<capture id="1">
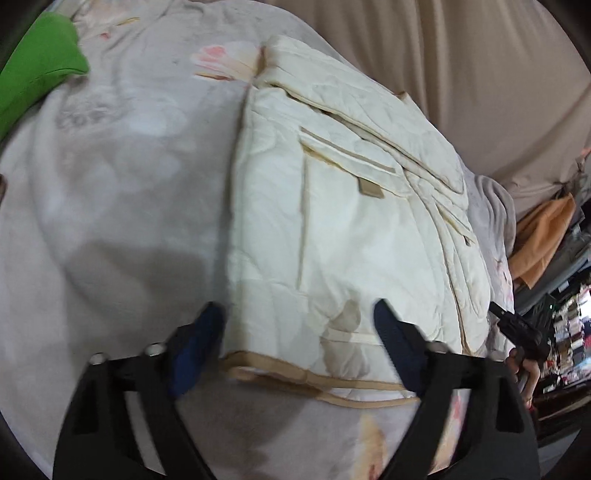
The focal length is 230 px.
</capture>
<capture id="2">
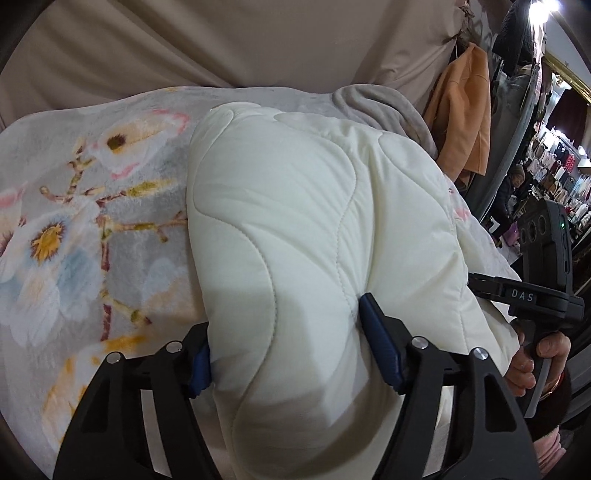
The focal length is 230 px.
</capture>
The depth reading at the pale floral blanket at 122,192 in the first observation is 11.6 cm.
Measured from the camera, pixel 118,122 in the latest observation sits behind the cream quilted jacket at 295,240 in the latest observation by 17.0 cm.
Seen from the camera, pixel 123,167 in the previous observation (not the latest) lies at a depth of 12.2 cm.
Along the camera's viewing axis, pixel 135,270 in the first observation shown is 10.4 cm out.
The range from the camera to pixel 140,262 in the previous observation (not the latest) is 10.8 cm.
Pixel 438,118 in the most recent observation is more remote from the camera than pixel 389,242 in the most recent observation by 45.2 cm.
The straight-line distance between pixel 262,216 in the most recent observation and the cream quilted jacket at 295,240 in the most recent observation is 2.0 cm.
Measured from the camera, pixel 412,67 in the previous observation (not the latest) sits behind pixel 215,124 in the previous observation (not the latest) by 22.4 cm.
